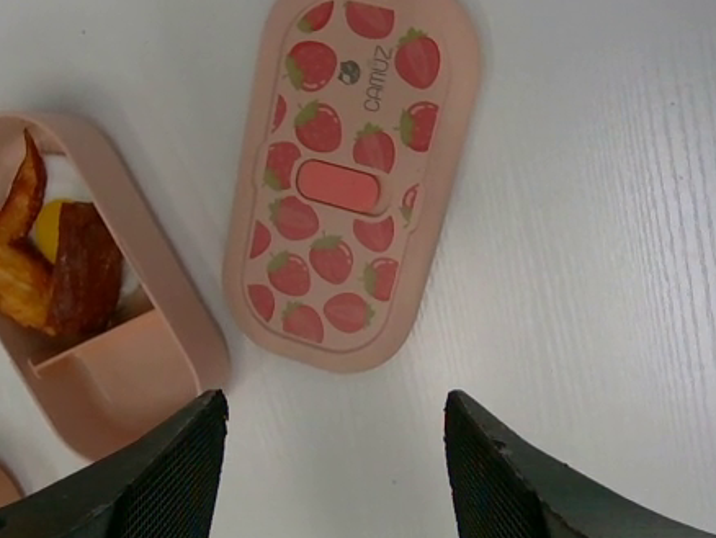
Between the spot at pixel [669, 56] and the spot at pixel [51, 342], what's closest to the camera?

spot at pixel [669, 56]

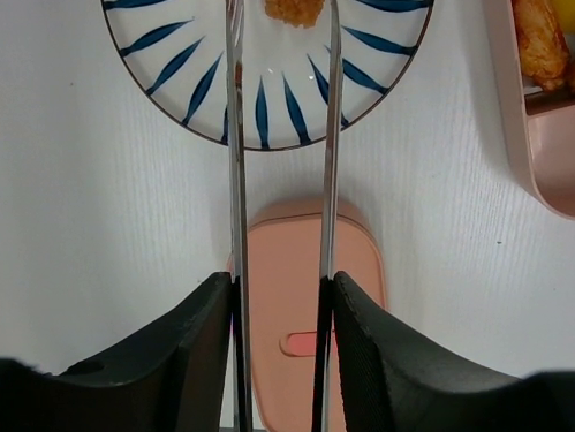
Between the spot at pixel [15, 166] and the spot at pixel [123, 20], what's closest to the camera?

spot at pixel [123, 20]

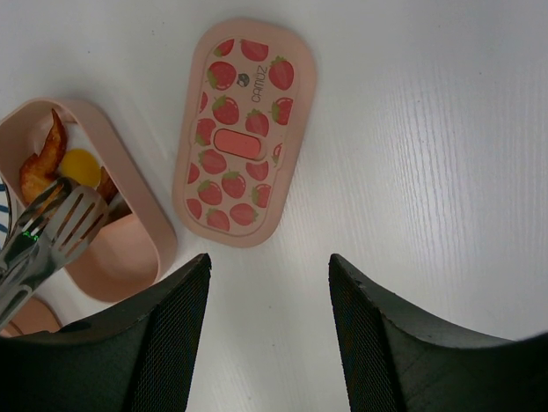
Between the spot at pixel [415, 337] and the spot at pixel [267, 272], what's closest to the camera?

spot at pixel [415, 337]

